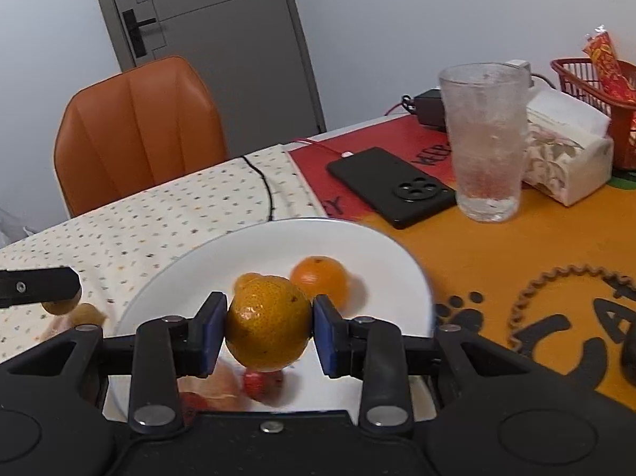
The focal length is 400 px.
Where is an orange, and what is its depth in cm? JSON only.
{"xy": [267, 320], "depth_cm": 12.2}
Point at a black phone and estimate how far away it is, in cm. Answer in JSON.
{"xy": [406, 195], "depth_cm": 36.5}
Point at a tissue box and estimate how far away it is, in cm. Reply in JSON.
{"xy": [568, 162], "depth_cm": 27.1}
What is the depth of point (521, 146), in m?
0.271
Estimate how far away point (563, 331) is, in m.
0.194
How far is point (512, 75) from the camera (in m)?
0.266
